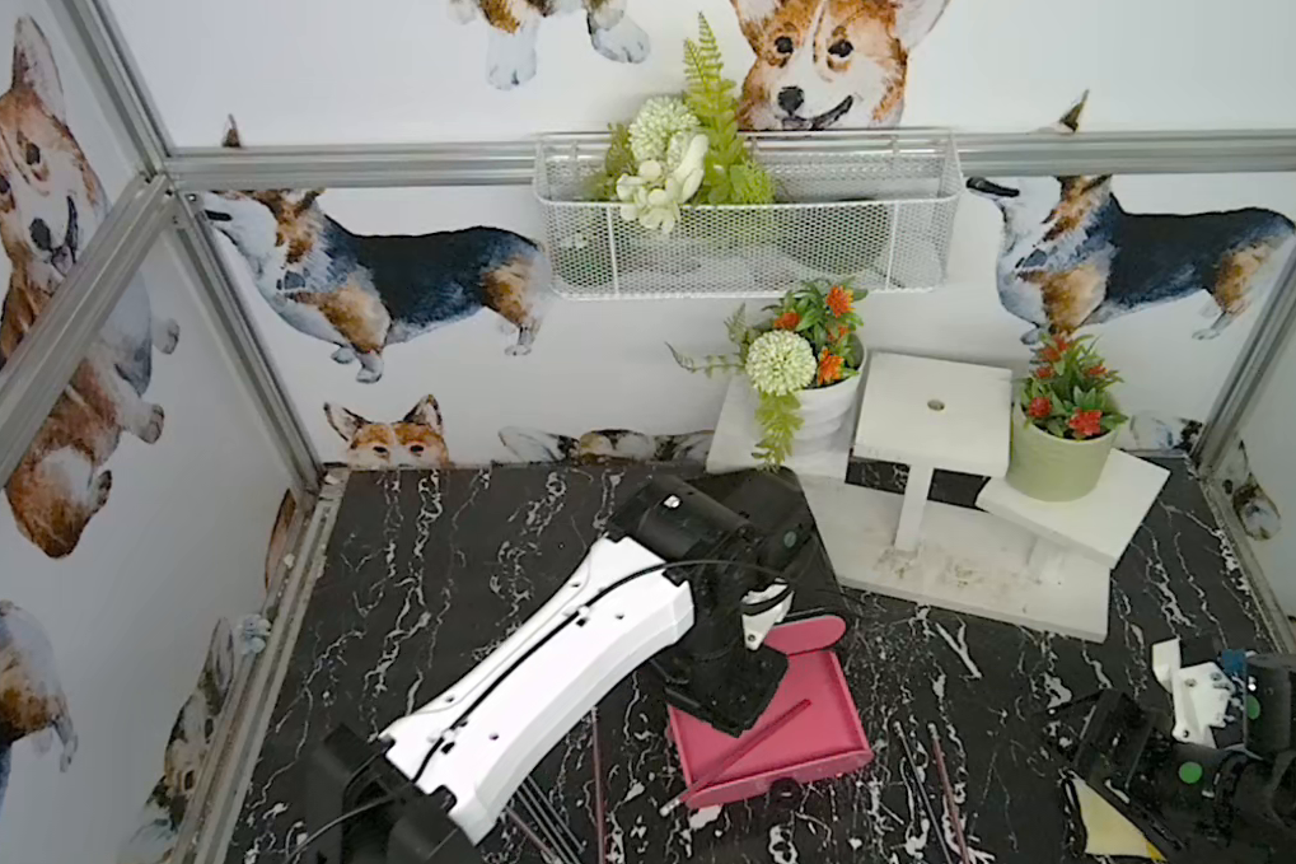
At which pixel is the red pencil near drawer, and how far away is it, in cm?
(597, 755), 97.5 cm
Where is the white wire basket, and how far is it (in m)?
(861, 196), 0.955 m
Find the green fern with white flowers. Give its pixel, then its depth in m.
(674, 153), 0.801 m
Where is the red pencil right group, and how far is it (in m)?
(958, 834), 0.917 m
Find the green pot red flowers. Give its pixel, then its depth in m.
(1066, 414), 0.906 m
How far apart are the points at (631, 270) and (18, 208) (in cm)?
49.9
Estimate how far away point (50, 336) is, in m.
0.765
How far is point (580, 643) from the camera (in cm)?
51.7
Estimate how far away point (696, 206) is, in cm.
84.8
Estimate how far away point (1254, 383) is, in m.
1.158
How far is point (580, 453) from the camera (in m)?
1.262
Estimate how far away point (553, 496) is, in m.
1.210
